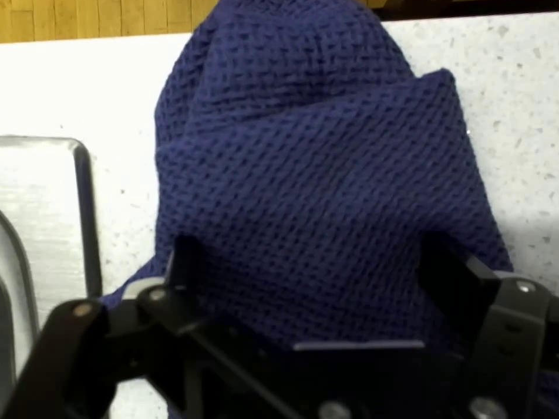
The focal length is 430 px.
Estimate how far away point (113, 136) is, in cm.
18.9
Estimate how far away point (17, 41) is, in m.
1.111
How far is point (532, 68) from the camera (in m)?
0.160
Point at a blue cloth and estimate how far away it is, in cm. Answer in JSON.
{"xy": [316, 165], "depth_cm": 14.1}
